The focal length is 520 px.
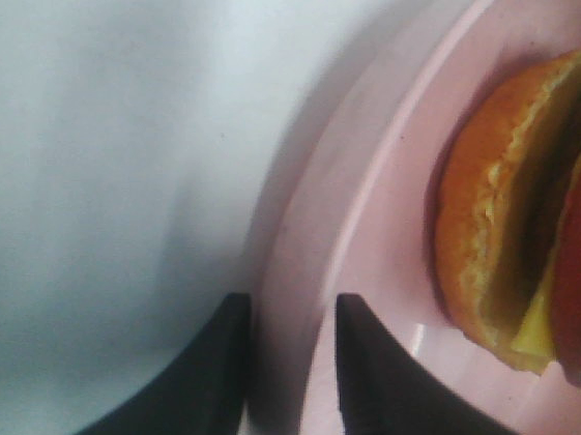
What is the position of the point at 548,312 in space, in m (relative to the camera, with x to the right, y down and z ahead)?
(0.067, 0.024, 0.136)

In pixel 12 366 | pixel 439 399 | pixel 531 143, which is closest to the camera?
pixel 439 399

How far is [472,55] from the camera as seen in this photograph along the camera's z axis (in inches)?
5.58

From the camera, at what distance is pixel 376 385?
90mm

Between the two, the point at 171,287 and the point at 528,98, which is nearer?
the point at 171,287

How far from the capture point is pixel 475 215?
0.141m

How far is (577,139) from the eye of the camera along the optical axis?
14.1 cm

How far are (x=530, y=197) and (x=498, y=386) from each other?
0.336 feet

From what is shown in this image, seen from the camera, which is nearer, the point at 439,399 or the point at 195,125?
the point at 439,399

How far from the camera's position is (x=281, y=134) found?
12.6 centimetres

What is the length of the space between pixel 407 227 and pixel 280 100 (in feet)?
0.186

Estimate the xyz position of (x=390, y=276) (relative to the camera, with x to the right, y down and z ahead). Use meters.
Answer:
(0.030, 0.017, 0.154)

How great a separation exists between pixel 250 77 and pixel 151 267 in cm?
4.8

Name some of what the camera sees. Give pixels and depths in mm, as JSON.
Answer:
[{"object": "burger", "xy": [527, 215], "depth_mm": 145}, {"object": "pink plate", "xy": [377, 226], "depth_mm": 144}]

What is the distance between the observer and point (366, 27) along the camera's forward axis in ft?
0.448

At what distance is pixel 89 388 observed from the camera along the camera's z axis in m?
0.109

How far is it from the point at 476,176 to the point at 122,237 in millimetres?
94

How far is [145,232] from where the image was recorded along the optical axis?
10.9cm
